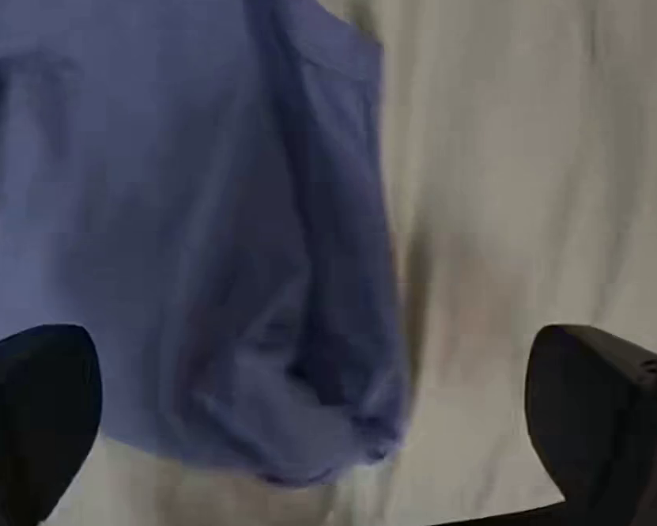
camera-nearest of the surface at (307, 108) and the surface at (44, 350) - the surface at (44, 350)
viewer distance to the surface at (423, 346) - 13.7 cm
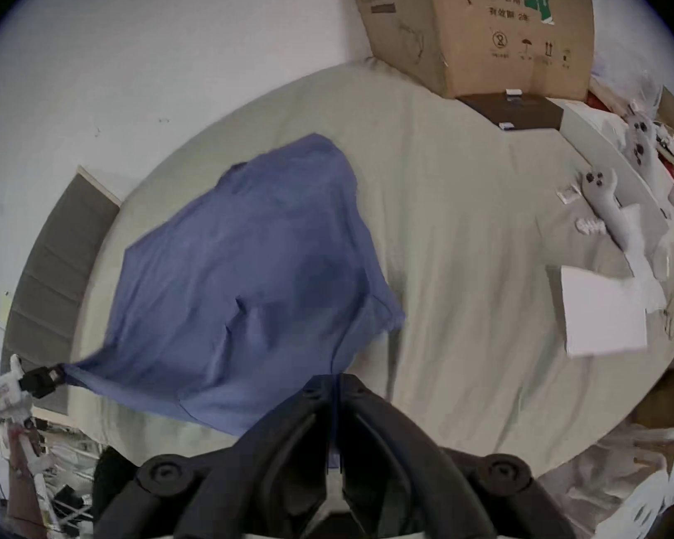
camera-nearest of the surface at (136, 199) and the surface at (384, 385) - the surface at (384, 385)
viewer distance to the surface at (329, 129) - 42.5 cm
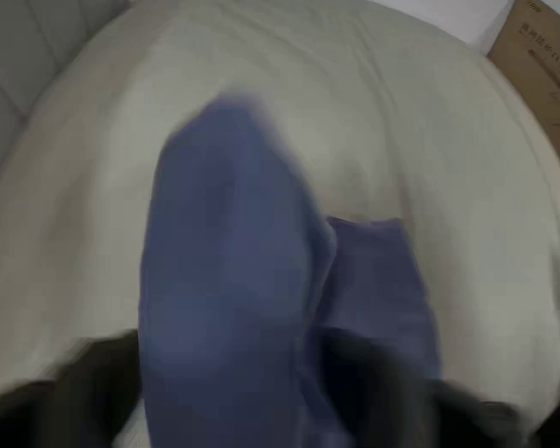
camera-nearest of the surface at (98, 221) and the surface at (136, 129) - the surface at (98, 221)
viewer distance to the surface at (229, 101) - 24.9 cm
